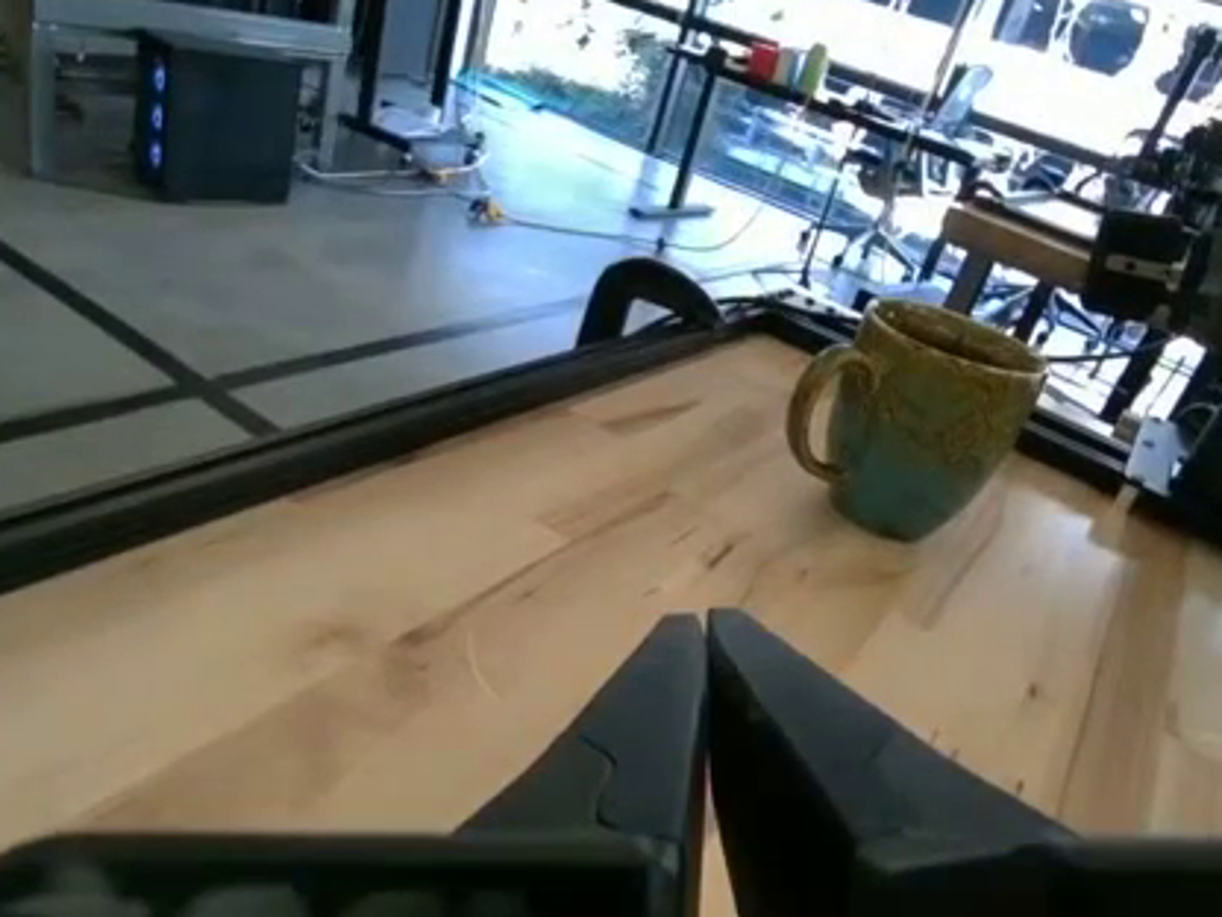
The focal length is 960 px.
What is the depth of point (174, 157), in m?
3.288
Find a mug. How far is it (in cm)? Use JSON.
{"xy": [944, 380], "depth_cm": 46.8}
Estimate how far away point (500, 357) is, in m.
2.987
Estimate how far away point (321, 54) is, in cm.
372.4
